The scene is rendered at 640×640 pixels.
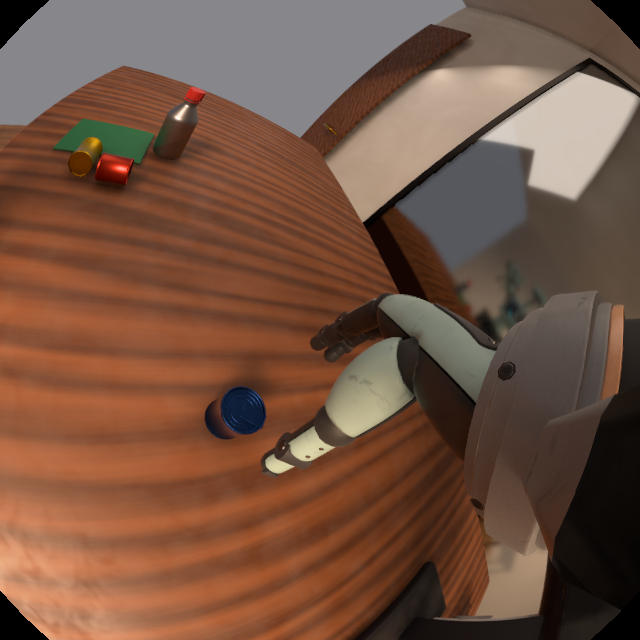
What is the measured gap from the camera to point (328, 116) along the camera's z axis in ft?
4.558

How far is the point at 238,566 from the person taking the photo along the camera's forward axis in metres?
0.150

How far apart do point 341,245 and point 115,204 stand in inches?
20.24

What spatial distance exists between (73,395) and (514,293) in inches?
39.87

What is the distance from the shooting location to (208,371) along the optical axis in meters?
0.248

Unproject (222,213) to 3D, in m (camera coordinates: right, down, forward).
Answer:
(-0.166, -0.181, 0.382)

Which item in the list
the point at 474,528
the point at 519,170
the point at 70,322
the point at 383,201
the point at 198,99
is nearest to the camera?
the point at 70,322

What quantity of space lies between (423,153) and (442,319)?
1293mm

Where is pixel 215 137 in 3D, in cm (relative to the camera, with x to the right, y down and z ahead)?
(-27.1, -47.4, 49.7)

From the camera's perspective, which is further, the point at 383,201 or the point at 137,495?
the point at 383,201

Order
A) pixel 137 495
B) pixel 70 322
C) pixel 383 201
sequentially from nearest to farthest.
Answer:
pixel 137 495 → pixel 70 322 → pixel 383 201

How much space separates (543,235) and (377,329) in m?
0.876

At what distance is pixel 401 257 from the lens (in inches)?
38.56

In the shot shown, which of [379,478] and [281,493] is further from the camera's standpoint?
[379,478]

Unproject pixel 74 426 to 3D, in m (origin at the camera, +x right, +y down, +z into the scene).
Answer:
(-0.207, 0.090, 0.127)

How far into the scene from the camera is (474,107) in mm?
747

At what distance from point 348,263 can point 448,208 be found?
0.572 m

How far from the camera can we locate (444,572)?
288 mm

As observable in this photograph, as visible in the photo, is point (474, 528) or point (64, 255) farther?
point (474, 528)

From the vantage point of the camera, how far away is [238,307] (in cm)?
31.8

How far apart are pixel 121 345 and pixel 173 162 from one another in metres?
0.368

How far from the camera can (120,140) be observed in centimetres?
27.4

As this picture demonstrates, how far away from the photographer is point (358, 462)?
320mm
